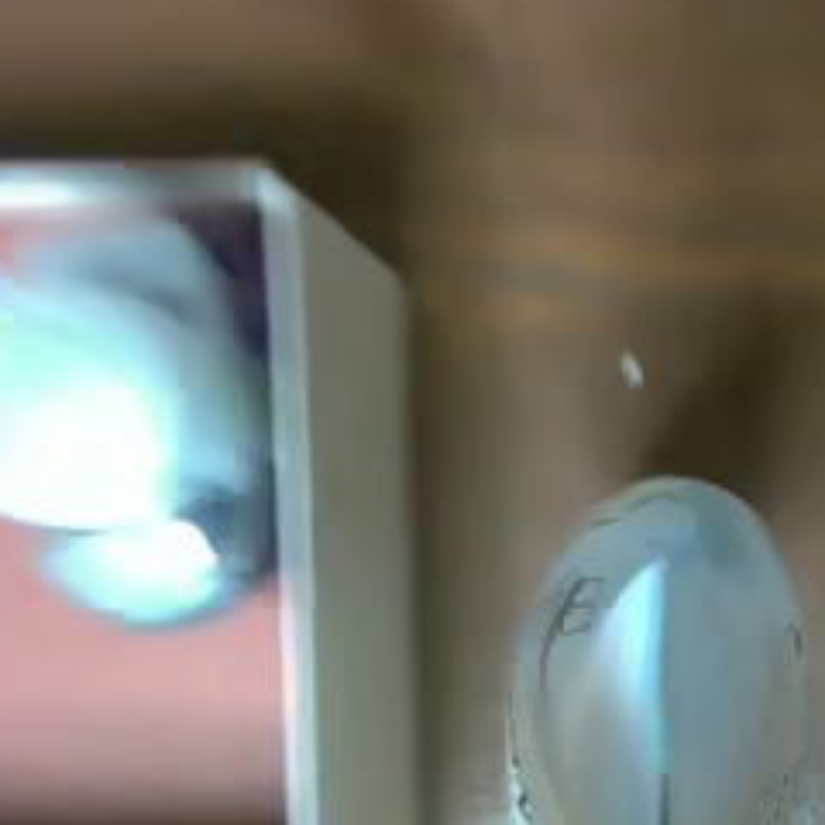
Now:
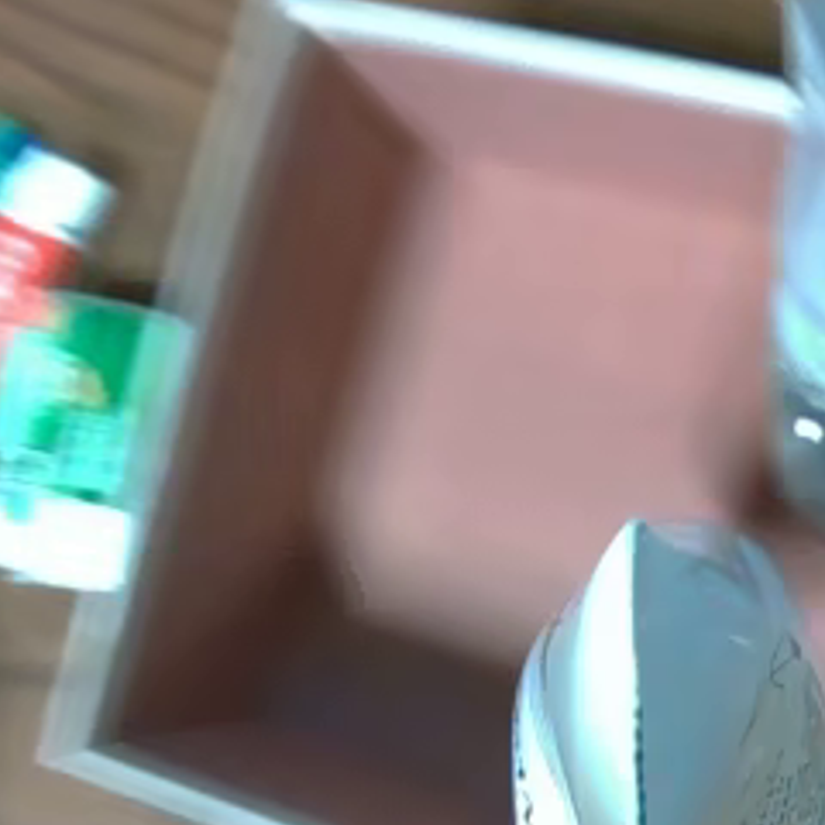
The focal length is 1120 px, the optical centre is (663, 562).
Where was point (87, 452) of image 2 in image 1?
out of view
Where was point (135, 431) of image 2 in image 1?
out of view
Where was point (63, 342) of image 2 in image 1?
out of view
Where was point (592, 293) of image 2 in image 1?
out of view
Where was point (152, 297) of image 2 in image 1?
out of view
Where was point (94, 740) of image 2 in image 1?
out of view
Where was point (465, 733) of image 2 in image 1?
out of view
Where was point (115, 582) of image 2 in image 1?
out of view
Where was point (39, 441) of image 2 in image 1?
out of view
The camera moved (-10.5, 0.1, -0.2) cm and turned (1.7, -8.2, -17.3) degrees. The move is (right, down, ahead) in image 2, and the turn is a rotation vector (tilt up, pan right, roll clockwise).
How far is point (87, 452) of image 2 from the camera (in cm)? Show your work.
Same point in image 1: out of view, so can't triangulate
Estimated depth: about 33.5 cm
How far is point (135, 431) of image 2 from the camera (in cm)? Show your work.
Same point in image 1: out of view, so can't triangulate
Estimated depth: about 33.2 cm
